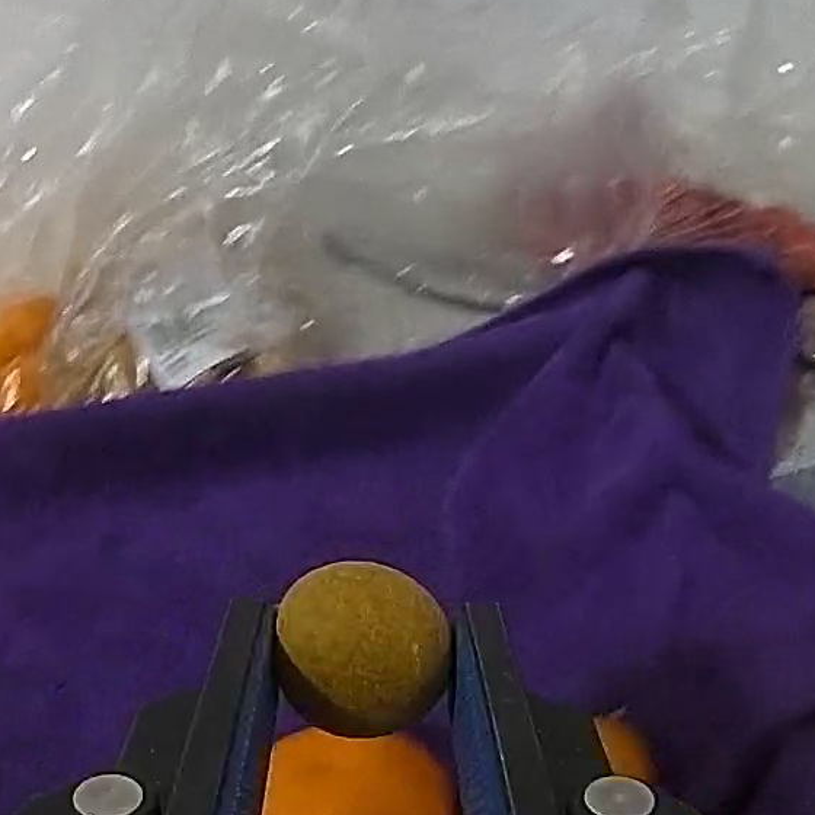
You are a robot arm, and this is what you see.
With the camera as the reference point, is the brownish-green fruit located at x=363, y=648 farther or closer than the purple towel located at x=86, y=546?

closer

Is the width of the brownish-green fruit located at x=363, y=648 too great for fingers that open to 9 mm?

Yes

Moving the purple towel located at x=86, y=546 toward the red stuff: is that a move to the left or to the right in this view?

right

